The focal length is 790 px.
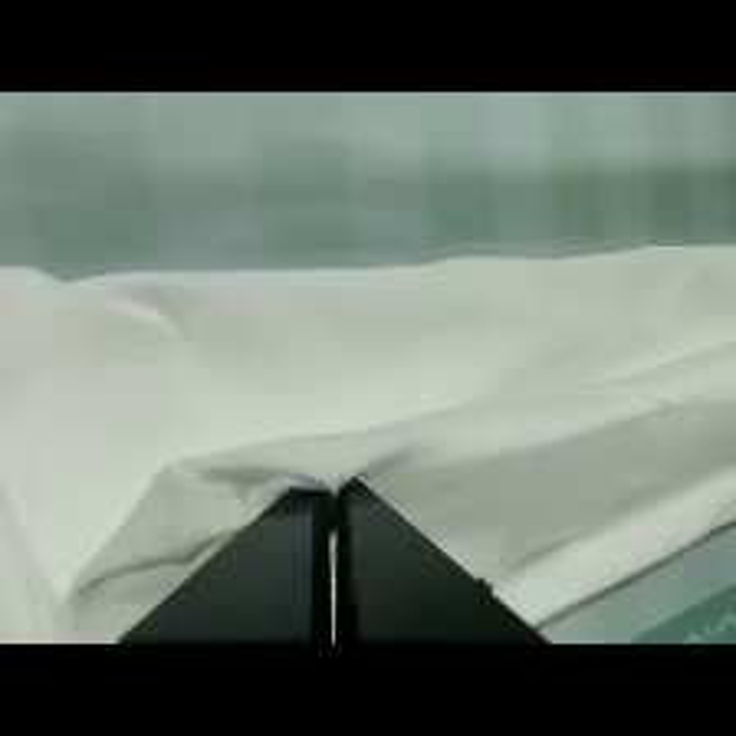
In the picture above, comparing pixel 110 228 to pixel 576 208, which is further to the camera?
pixel 576 208

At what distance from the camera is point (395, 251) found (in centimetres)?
29.4

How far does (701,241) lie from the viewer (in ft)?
1.340

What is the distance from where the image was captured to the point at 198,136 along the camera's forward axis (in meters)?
0.249

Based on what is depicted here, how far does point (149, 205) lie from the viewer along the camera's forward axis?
9.42 inches

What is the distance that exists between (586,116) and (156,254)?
0.726 ft

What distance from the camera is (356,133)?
28.5cm

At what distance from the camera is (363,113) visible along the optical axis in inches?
11.28

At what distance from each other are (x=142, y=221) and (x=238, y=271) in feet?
0.109

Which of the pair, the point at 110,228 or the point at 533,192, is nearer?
the point at 110,228

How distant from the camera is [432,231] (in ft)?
0.998

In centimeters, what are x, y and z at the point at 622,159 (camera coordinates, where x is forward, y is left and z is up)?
(37.3, -13.2, 10.5)

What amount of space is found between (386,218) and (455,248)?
3.5 cm

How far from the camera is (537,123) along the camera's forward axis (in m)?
0.340

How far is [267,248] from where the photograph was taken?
26.3 cm

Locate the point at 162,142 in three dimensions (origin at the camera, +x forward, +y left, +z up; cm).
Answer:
(24.2, 5.5, 7.3)

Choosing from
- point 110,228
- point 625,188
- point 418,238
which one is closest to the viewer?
point 110,228

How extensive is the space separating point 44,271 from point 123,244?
2.5 cm

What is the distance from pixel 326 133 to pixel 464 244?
73 millimetres

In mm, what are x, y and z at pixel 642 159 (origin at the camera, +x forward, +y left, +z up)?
(382, -145, 107)

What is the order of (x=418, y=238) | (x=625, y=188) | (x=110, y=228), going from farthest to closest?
(x=625, y=188) → (x=418, y=238) → (x=110, y=228)

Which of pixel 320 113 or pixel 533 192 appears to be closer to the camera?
pixel 320 113

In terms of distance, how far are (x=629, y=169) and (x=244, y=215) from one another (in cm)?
21.0
